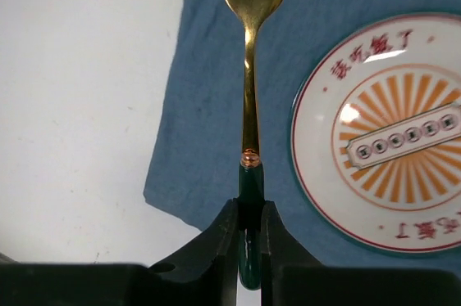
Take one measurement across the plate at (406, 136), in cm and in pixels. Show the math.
Physical size ≈ 19.7 cm
Edges: (405, 15), (405, 253)
Size in pixels = 253 - 15 = 238 px
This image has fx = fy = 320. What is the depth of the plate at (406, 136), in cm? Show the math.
Distance from the camera = focal length × physical size / size in pixels = 320 × 19.7 / 238 = 26.5 cm
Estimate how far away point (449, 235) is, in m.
0.27
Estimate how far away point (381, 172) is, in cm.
28.4
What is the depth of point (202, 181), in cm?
34.7
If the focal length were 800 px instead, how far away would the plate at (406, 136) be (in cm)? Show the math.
Distance from the camera = focal length × physical size / size in pixels = 800 × 19.7 / 238 = 66.2 cm
